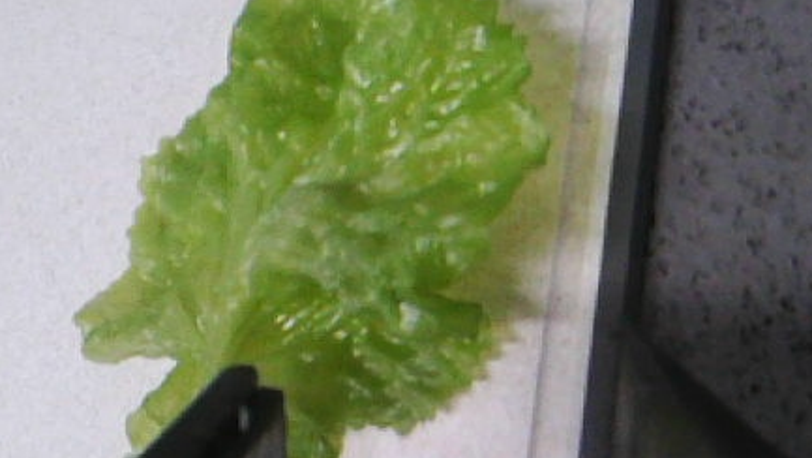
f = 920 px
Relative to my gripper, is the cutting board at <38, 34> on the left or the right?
left

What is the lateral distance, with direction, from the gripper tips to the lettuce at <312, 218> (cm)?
left 2.6 cm

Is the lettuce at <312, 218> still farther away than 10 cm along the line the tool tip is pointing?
no

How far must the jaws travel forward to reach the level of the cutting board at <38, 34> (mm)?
about 194 mm

